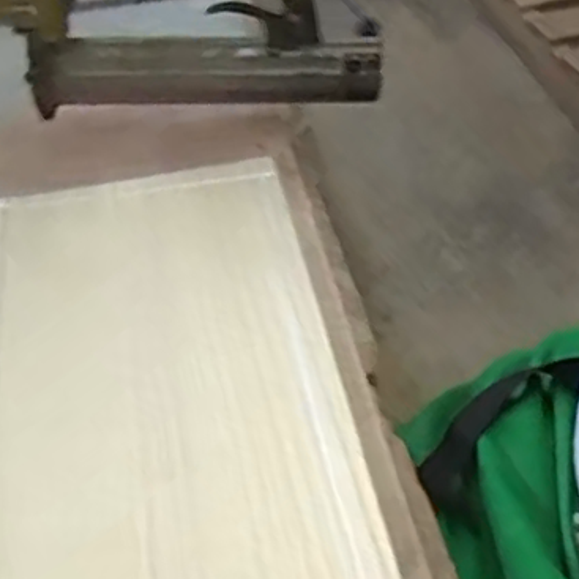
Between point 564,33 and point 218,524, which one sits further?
point 564,33

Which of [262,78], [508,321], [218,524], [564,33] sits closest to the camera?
[218,524]

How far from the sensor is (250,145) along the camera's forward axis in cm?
55.0

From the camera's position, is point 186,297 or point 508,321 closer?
point 186,297

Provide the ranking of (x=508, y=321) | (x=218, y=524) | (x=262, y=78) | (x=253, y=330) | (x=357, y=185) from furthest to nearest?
(x=357, y=185)
(x=508, y=321)
(x=262, y=78)
(x=253, y=330)
(x=218, y=524)

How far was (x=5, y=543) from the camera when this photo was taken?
35.2 cm

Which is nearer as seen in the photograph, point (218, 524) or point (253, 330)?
point (218, 524)

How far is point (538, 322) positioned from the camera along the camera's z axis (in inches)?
56.44

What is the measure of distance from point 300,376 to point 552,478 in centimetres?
12.2

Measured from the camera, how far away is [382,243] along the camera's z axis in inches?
62.71

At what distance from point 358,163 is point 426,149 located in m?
0.189

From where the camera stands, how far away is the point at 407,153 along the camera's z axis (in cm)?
169.0

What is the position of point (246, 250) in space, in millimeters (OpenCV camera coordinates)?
(-22, -21, 466)

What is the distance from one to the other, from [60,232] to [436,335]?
987 mm

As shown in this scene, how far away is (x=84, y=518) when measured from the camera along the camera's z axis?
1.171 ft

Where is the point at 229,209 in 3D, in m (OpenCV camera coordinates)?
(-0.033, -0.044, 0.487)

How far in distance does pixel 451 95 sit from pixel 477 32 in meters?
0.203

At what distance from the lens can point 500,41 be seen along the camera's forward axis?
1918 mm

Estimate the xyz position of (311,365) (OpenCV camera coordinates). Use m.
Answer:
(0.010, 0.034, 0.409)

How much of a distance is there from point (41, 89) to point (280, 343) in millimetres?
228

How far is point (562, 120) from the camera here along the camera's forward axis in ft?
5.874

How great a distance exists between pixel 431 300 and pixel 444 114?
549 mm

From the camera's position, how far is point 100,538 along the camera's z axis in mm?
349
